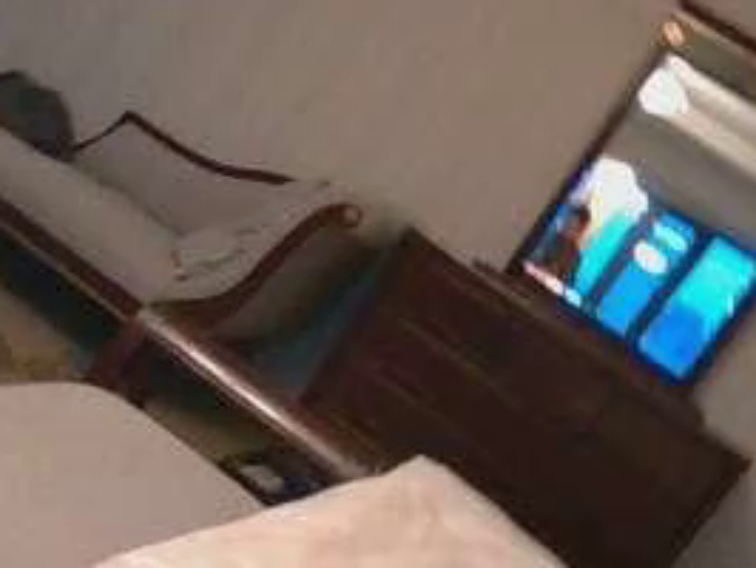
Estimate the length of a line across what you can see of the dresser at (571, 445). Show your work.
True size ≈ 111.1 cm
Endpoints: (359, 316), (701, 524)
Size in pixels = √((701 − 359)² + (524 − 316)²) = 400 px
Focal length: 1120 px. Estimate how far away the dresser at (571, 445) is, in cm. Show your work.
Depth = focal length × true size ÷ size in pixels = 1120 × 111.1 ÷ 400 = 311.1 cm
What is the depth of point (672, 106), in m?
3.393
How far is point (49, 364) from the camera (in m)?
3.137
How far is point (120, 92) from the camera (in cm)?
389.5
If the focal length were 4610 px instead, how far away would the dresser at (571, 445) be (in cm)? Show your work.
Depth = focal length × true size ÷ size in pixels = 4610 × 111.1 ÷ 400 = 1280.4 cm
